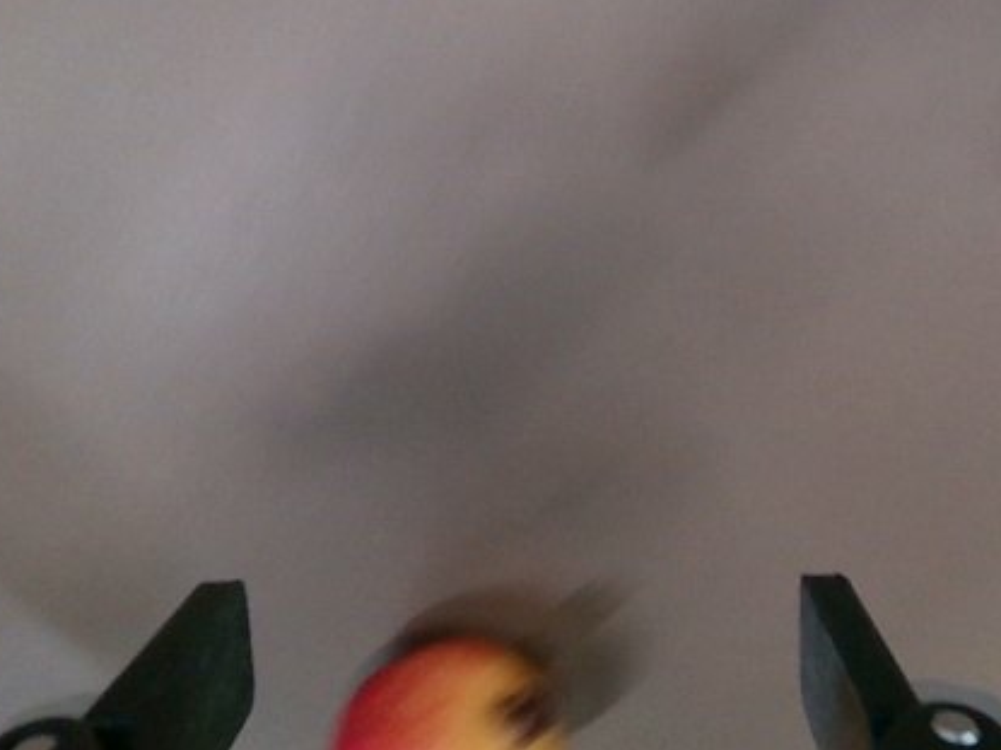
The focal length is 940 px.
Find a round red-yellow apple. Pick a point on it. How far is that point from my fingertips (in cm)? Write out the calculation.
Where the fingertips would meet: pixel (525, 594), depth: about 16.4 cm
Round red-yellow apple: pixel (449, 739), depth: about 29.2 cm
Ahead = object depth - fingertip depth = 29.2 - 16.4 = 12.8 cm
Right of the fingertips: about -3.2 cm
Down from the fingertips: about 9.3 cm
Distance = sqrt(ahead^2 + right^2 + down^2) = sqrt(12.8^2 + (-3.2)^2 + 9.3^2) = 16.1 cm
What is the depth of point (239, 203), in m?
0.27
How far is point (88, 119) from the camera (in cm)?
26.5
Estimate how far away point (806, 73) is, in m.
0.24
